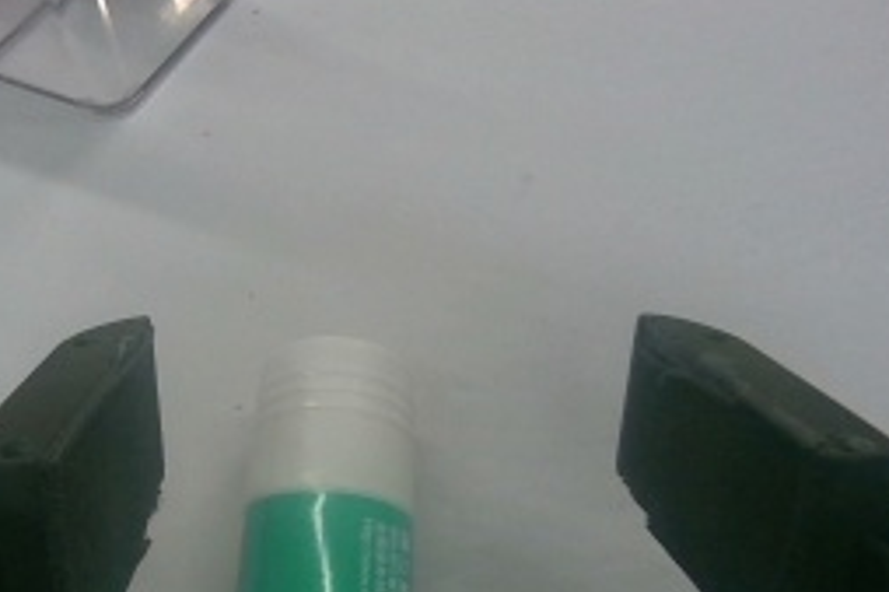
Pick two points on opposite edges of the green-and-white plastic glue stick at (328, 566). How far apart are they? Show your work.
Real size ≈ 2.4 cm
Edge pixels: (238, 564), (409, 569)
Size in the image = √((409 − 238)² + (569 − 564)²) = 171 px
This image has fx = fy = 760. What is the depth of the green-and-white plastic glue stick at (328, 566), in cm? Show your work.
Depth = focal length × real size / size in the image = 760 × 2.4 / 171 = 10.7 cm
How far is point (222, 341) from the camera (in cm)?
14.8
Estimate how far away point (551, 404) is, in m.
0.140
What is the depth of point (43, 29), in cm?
16.9
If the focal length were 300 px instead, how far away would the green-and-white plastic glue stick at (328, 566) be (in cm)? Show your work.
Depth = focal length × real size / size in the image = 300 × 2.4 / 171 = 4.2 cm
